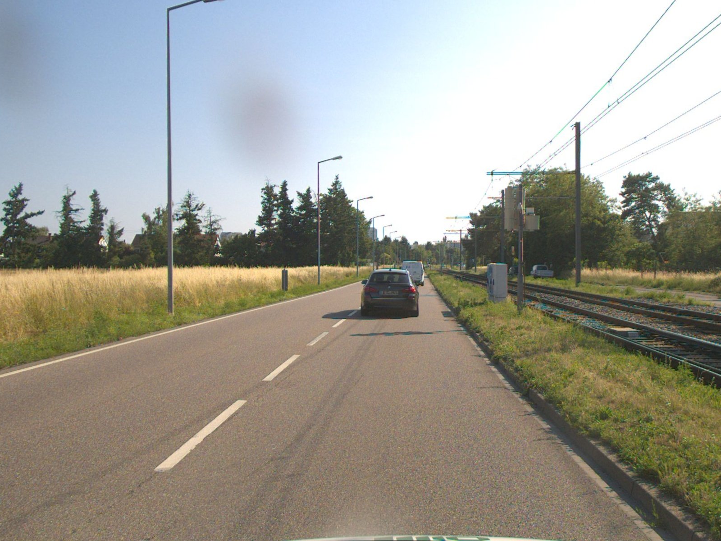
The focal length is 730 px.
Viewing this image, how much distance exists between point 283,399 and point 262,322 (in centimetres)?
1209

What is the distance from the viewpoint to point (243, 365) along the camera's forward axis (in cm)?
1164

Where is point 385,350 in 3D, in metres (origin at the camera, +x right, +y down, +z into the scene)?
(0.49, 1.47, 13.98)

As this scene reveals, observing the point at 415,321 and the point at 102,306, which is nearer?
the point at 102,306

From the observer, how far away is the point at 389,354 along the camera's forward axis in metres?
13.3

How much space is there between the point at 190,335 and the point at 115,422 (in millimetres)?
9479

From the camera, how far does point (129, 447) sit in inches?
250

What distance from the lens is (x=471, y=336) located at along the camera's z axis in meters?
16.8

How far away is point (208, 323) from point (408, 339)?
6.51 metres

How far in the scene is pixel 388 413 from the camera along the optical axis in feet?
25.8

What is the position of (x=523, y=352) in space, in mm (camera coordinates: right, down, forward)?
(2651, 1275, 11719)

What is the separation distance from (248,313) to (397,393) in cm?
1601

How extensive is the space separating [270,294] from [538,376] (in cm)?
2632

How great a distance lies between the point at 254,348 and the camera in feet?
46.2

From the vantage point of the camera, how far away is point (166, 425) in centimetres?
724

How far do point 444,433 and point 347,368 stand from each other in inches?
184

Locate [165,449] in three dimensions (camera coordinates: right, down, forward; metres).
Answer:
(-1.66, 1.46, 6.31)

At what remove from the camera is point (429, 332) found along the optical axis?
18176mm

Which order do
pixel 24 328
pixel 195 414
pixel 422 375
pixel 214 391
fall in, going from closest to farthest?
pixel 195 414 < pixel 214 391 < pixel 422 375 < pixel 24 328

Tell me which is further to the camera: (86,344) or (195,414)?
(86,344)

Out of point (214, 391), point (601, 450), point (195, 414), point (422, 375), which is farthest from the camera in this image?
point (422, 375)

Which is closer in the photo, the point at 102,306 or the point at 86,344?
the point at 86,344

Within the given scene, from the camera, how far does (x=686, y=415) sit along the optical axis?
6167mm
